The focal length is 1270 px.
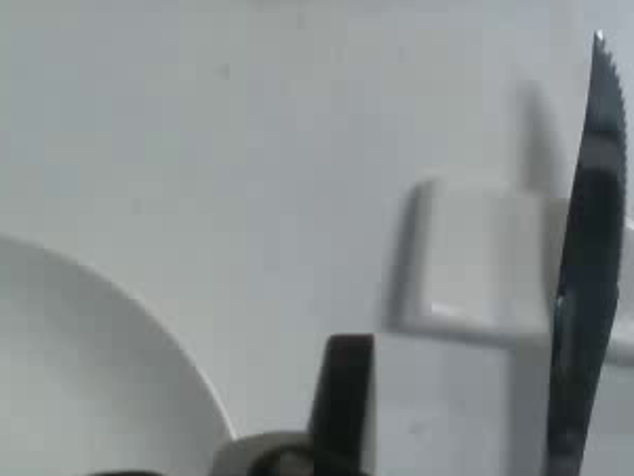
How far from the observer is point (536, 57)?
0.360m

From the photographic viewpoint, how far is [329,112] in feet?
1.162

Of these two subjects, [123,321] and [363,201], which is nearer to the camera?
[123,321]

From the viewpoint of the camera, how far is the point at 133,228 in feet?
1.137

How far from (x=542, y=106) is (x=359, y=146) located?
54mm

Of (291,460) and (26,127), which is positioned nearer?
(291,460)

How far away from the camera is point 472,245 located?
34.1 cm

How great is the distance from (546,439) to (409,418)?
0.123 feet

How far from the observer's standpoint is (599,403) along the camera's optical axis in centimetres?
35.0

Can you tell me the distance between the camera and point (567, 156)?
1.173 feet

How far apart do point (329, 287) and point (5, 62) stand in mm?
106

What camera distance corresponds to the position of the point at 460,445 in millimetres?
346

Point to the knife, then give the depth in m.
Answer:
(584, 270), 0.336 m

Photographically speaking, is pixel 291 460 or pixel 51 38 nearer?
pixel 291 460

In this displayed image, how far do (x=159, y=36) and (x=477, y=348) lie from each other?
12.3 centimetres

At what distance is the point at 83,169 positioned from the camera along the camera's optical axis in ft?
1.141

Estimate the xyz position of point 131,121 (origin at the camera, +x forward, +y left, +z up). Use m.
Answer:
(0.350, 0.050, 0.032)

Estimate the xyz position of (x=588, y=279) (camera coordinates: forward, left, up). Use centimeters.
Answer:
(33.5, -7.2, -1.1)
